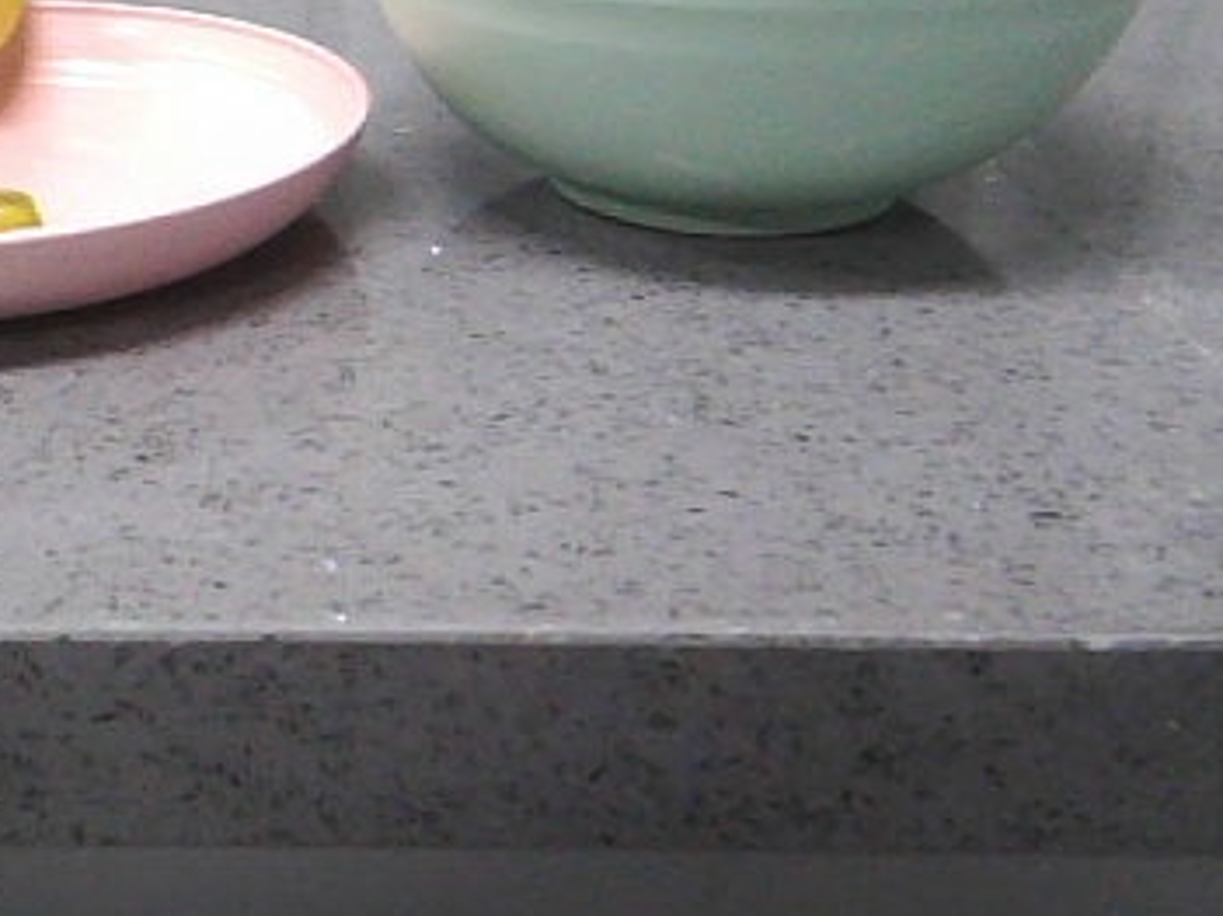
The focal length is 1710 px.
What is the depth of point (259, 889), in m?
0.294
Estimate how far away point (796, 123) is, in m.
0.341
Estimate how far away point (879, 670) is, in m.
0.253
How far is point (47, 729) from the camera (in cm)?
25.8
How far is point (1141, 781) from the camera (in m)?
0.260
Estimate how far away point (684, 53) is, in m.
0.333
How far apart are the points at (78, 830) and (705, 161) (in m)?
0.183
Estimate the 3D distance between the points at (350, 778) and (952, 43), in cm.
18.6
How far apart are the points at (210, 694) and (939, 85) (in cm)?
19.2
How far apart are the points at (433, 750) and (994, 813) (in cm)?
8.7
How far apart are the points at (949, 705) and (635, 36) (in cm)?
14.4
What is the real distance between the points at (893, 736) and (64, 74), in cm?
31.7
